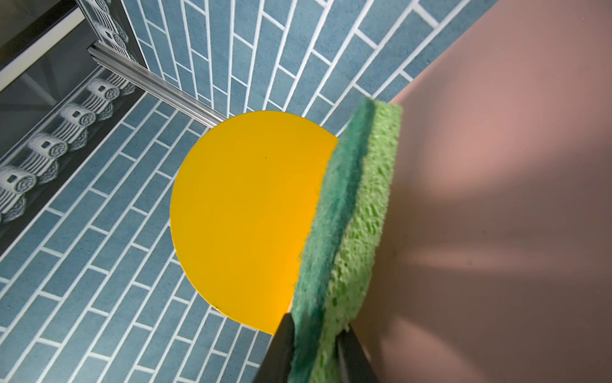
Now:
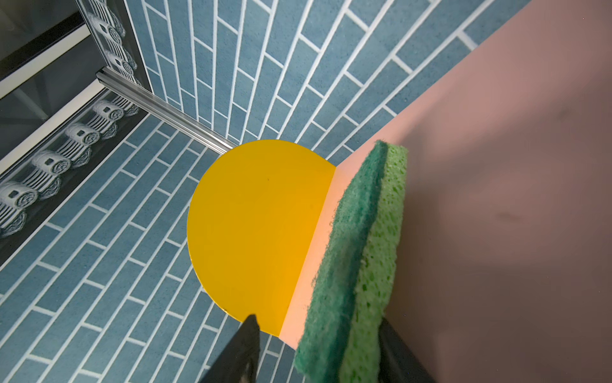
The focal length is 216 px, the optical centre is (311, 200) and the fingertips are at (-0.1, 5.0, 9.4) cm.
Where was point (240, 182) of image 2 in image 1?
[232, 160]
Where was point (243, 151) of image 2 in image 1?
[236, 124]
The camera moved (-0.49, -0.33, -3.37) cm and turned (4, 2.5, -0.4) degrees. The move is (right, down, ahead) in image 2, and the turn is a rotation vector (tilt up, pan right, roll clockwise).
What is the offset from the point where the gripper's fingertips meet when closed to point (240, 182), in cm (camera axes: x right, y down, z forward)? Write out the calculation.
In image 1: (232, 160)
Lens distortion: small
With the camera's turn undone = (232, 160) rotated by (-4, -2.5, 0.4) degrees = (222, 174)
Parallax in x = 222 - 240 = -18 px
Pixels from centre = 222 - 311 = -89 px
Depth = (focal length * move right - pixels from centre * move ahead) / parallax = (216 * (-0.49) - (-89) * (-3.37)) / (-18) = (-105.84 - 299.93) / (-18) = -405.77 / (-18) = 22.5 cm
Right of the camera ≈ -7.5 cm
Down from the camera ≈ -1.7 cm
Offset = (right, down, depth) - fingertips = (-7.5, -1.7, 22.5) - (-0.1, 5.0, 9.4) = (-7.4, -6.7, 13.1) cm
Would the fingertips close on that exact spot? no
